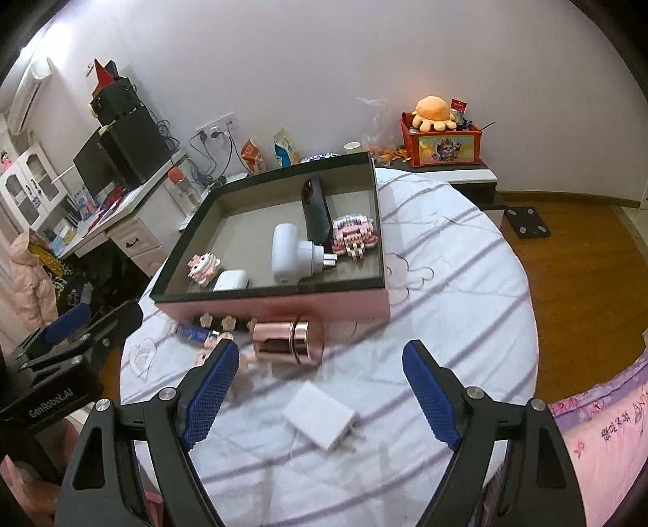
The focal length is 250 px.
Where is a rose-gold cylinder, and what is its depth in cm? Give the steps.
Pixel: (287, 343)
Edges: (287, 320), (287, 363)
Size in the image = 363 - 320 = 43 px
True size ~ 3.6 cm
Distance = focal length * true size / size in the image = 250 * 3.6 / 43 = 20.9 cm
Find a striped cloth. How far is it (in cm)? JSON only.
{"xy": [445, 283], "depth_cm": 22.6}
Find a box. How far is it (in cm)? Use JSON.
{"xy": [366, 305], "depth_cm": 21.2}
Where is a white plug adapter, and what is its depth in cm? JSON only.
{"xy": [290, 253], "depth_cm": 24.5}
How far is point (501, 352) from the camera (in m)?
0.166
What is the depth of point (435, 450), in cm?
13.9
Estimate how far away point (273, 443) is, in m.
0.178
